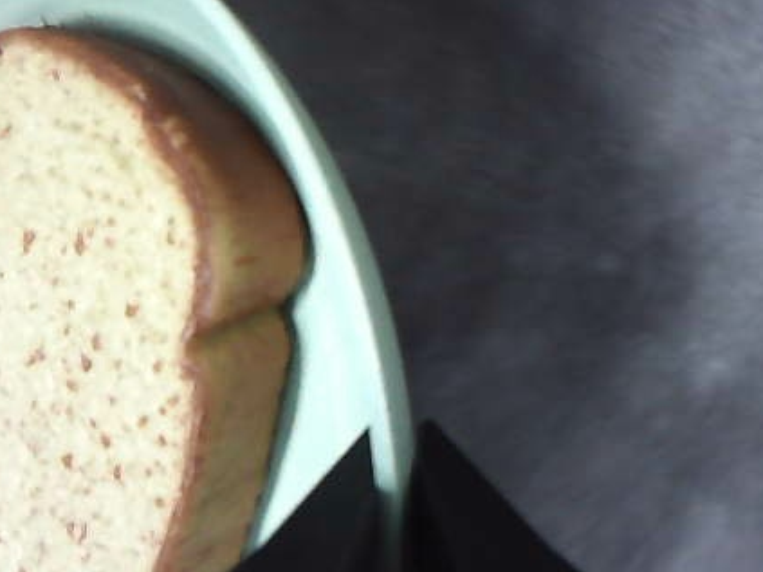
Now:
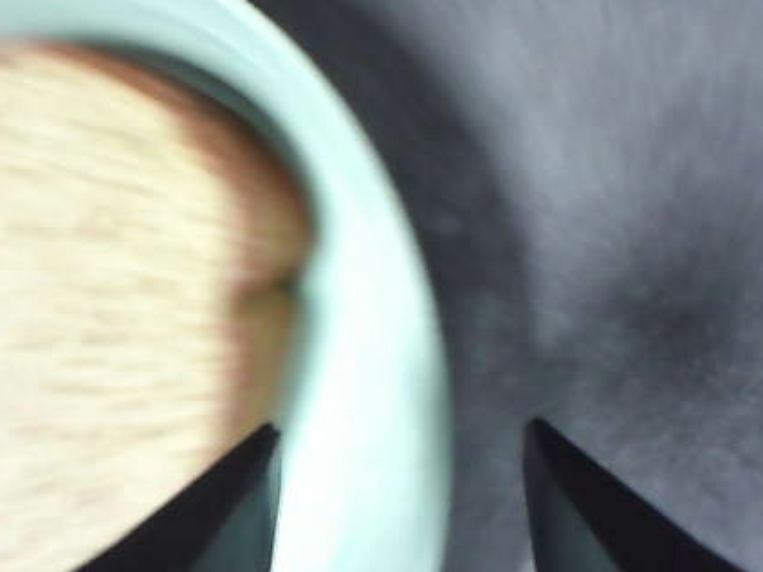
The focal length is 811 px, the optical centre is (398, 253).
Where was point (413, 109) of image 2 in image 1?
[585, 150]
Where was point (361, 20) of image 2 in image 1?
[540, 62]
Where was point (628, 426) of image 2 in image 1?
out of view
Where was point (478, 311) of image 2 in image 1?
[635, 351]
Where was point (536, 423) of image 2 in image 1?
on the gripper
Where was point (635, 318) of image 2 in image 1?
out of view
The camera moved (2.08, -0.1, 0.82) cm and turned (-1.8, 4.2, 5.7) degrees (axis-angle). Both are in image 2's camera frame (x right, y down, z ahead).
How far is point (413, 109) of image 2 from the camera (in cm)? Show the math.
In image 1: (585, 150)
Lens distortion: small
Without the rotation = (585, 150) rotated by (1.8, -4.2, -5.7) degrees = (512, 111)
Disparity in x = 512 − 413 = 99 px
Pixels from centre = 512 − 398 = 114 px
Depth = (focal length × move right − pixels from centre × move ahead) / disparity = (811 × 2.08 − 114 × 0.82) / 99 = (1686.88 − 93.48) / 99 = 1593.4 / 99 = 16.1 cm
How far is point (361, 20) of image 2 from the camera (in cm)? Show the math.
In image 1: (540, 62)
Lens distortion: small
Without the rotation = (540, 62) rotated by (1.8, -4.2, -5.7) degrees = (460, 27)
Disparity in x = 460 − 361 = 99 px
Pixels from centre = 460 − 398 = 62 px
Depth = (focal length × move right − pixels from centre × move ahead) / disparity = (811 × 2.08 − 62 × 0.82) / 99 = (1686.88 − 50.84) / 99 = 1636.04 / 99 = 16.5 cm
